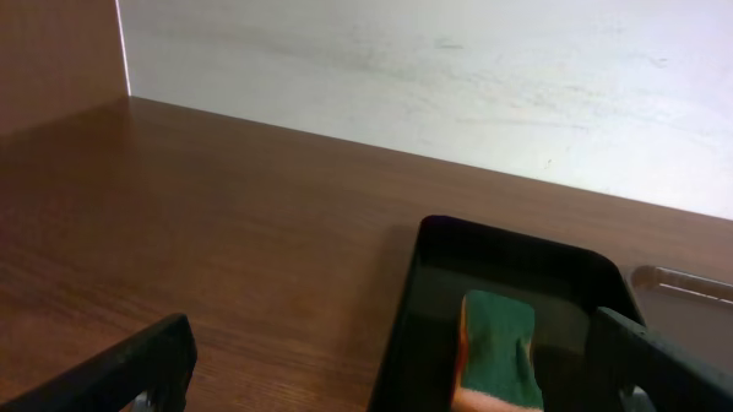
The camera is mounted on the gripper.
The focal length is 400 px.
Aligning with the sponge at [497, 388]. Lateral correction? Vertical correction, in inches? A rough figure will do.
Right: 3 in and down: 6 in
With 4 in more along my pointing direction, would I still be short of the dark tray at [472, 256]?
Yep
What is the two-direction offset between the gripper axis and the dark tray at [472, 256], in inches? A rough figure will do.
Right: 3 in and down: 7 in
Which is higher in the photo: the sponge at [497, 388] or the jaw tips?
The jaw tips
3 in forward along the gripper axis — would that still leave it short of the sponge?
Yep
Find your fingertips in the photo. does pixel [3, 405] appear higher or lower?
Lower
